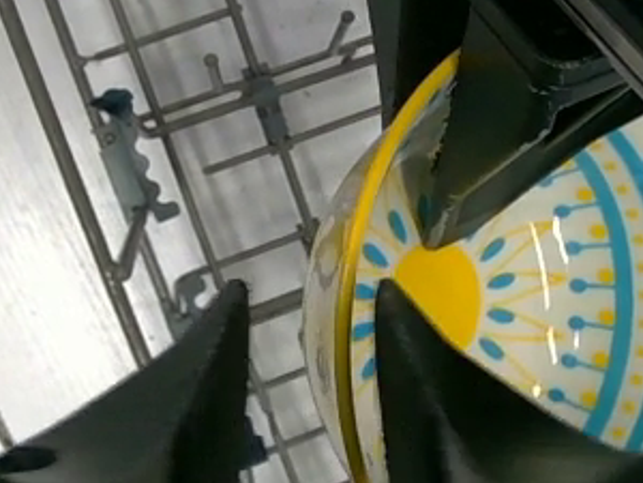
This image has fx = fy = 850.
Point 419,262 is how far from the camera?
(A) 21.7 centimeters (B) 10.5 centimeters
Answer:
A
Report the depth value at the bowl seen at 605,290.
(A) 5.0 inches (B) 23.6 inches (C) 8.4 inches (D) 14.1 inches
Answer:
C
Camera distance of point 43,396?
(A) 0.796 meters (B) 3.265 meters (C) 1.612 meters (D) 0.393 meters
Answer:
D
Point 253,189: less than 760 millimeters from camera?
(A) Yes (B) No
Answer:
A
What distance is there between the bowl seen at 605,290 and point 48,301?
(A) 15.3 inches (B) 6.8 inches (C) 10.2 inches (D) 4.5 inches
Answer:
C
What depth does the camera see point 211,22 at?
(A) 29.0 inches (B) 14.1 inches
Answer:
B
